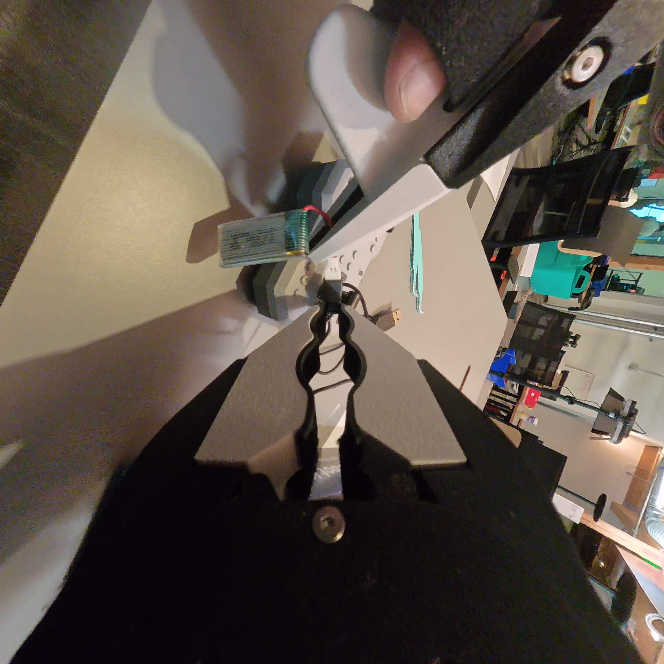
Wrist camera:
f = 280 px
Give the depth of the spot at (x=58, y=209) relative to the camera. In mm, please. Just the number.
101
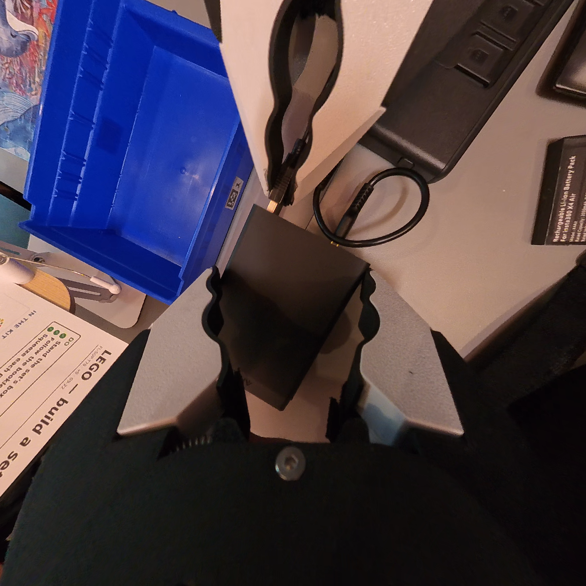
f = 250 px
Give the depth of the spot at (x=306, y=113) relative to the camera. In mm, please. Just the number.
162
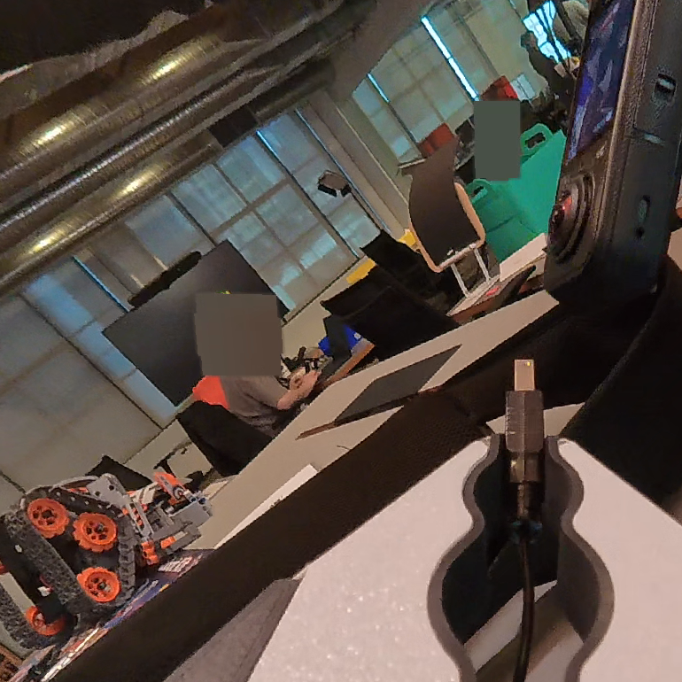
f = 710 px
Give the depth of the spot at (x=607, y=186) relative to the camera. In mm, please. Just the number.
196
